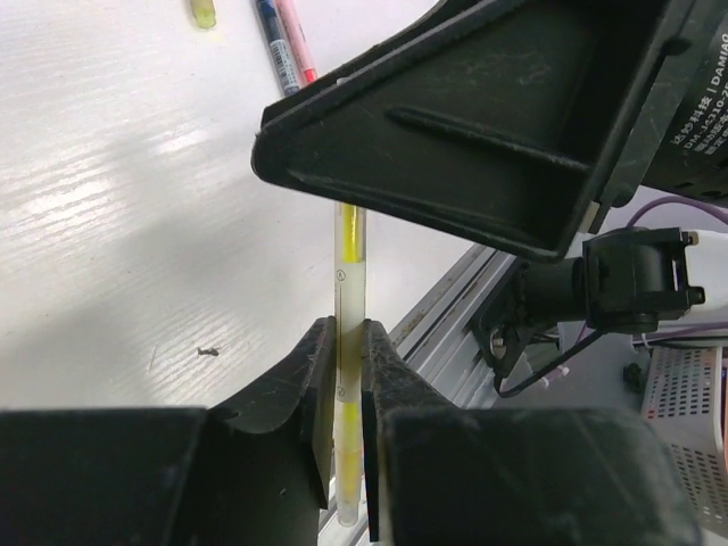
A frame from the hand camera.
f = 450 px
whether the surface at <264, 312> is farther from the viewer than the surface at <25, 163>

yes

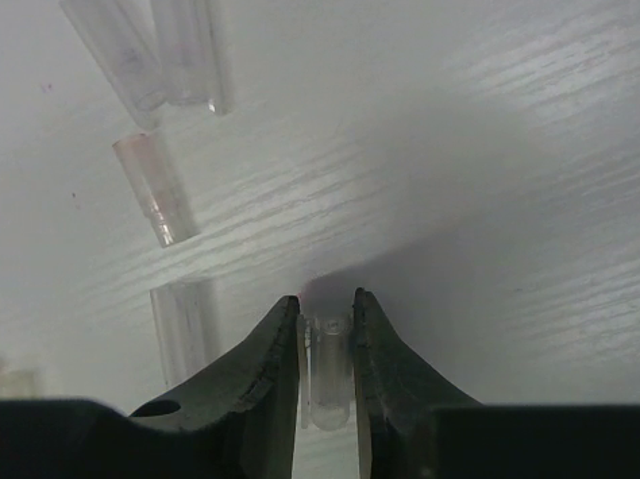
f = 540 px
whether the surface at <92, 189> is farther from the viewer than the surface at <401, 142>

yes

